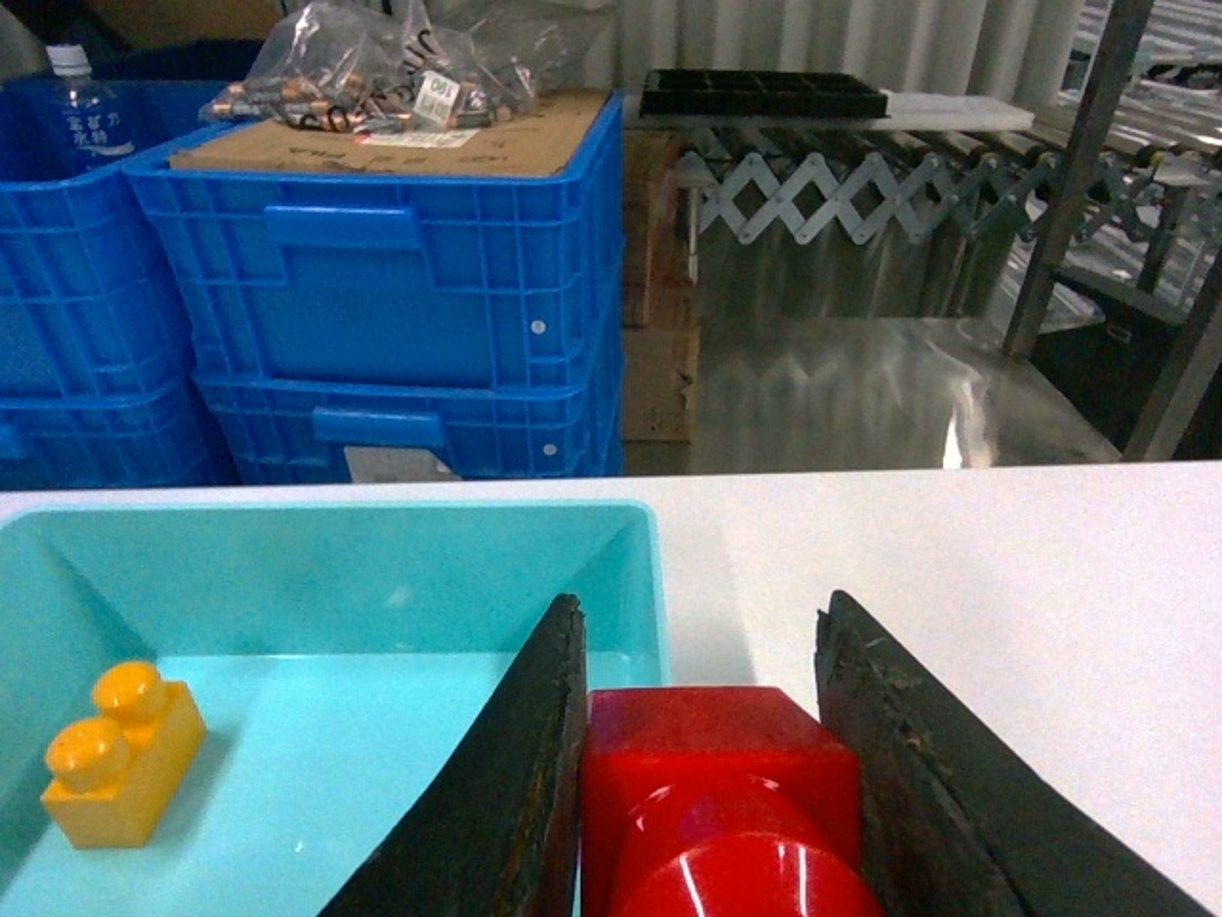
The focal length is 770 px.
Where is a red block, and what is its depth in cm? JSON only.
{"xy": [718, 774], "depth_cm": 7.8}
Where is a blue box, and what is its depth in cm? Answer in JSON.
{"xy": [650, 574], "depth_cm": 34.3}
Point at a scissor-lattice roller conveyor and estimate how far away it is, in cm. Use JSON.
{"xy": [860, 182], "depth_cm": 138.8}
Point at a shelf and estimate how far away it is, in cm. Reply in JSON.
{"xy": [1081, 182], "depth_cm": 115.7}
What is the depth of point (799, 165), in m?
1.371
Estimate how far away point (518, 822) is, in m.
0.062
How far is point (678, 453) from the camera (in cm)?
110.3
